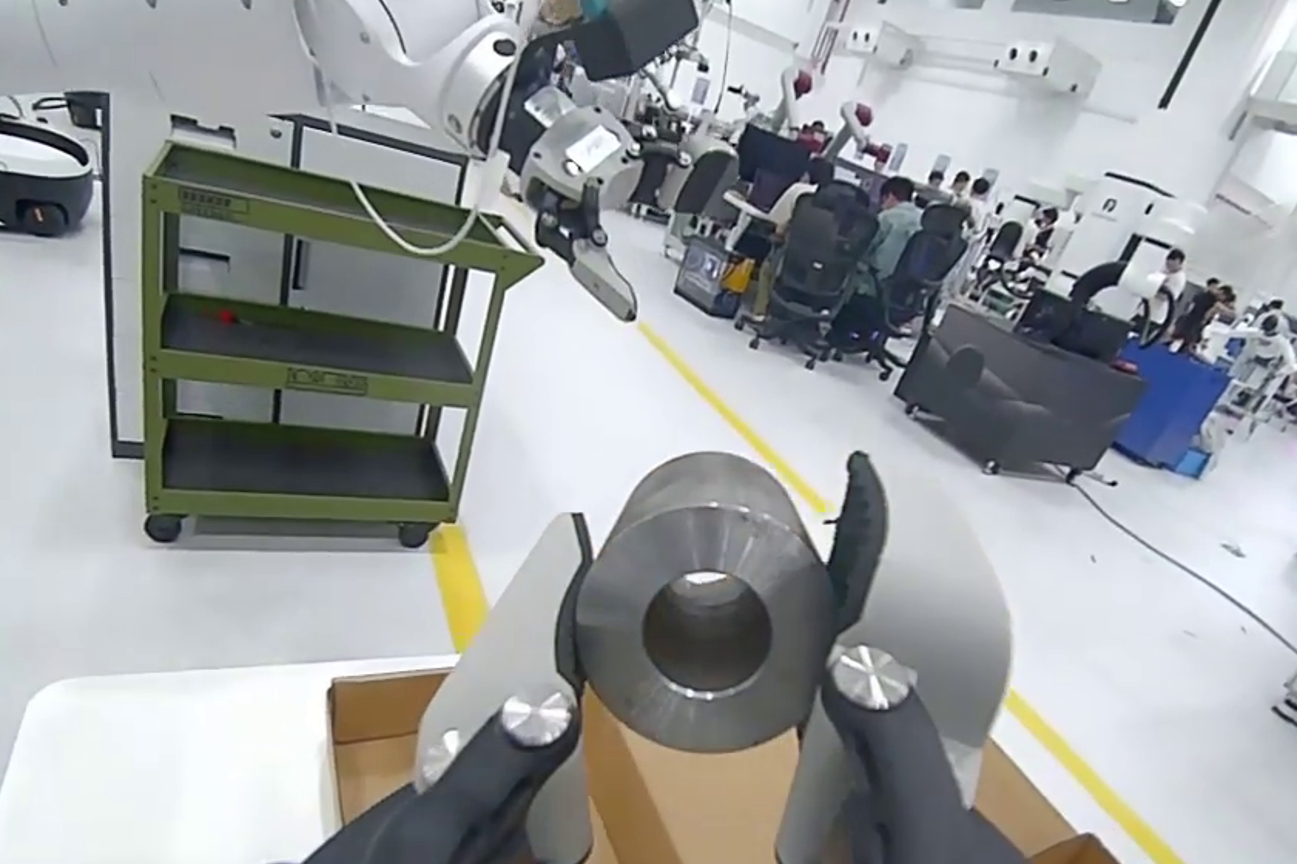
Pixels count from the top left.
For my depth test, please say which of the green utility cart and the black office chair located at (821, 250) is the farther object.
The black office chair.
